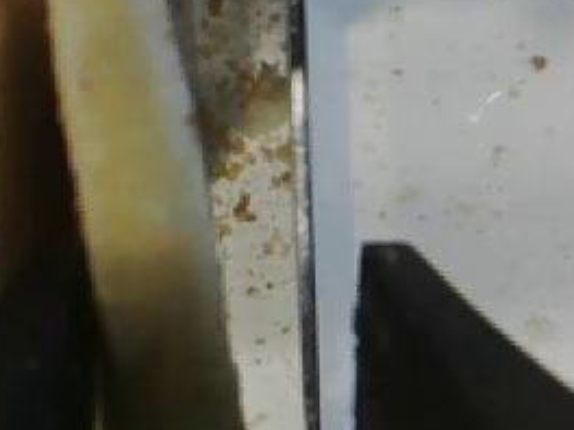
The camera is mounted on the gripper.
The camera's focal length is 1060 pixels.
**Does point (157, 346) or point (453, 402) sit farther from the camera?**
point (157, 346)

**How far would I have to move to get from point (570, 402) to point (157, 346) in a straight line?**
about 1.6 inches

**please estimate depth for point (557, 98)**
about 7.6 inches

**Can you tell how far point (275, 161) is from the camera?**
about 7.9 inches

